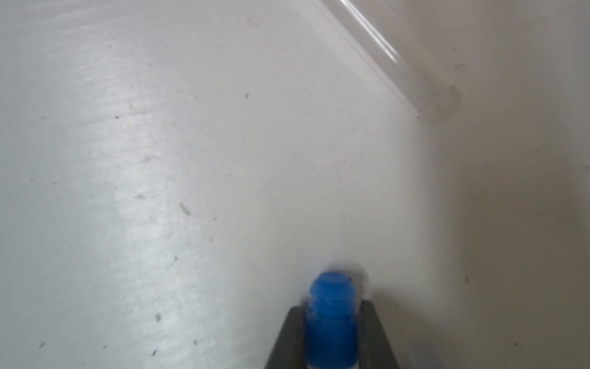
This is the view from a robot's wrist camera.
I'm wondering how far the point at (515, 184) is from the point at (277, 72). Measure in cm.
8.8 cm
Report the point-to-point distance between the point at (553, 228) and the point at (534, 140). Measure in cm.
2.9 cm
Is it more than 20 cm from the camera to the point at (277, 72)?
No
Next, the distance between the point at (6, 167) and the point at (229, 364). Measure in cm.
8.6 cm
What's the depth of the point at (515, 184) in this frame, in cm?
10.3 cm
